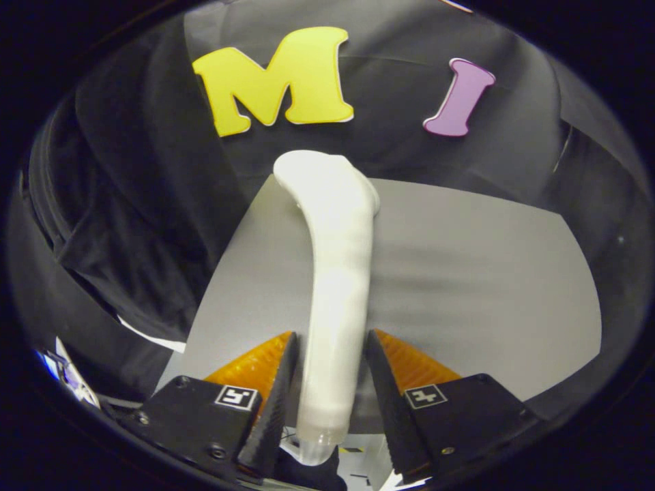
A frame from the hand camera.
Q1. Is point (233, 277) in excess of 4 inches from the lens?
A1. yep

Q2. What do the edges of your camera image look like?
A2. Dark and curved, like a fisheye view

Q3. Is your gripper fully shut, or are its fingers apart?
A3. Fingers apart, partly open

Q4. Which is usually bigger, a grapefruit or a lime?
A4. A grapefruit

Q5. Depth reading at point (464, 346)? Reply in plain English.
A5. From the lens, point (464, 346) is about 4.3 inches away.

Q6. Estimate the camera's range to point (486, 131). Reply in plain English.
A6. From where the picture was taken, point (486, 131) is about 13.4 inches away.

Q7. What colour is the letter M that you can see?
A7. The letter M is yellow.

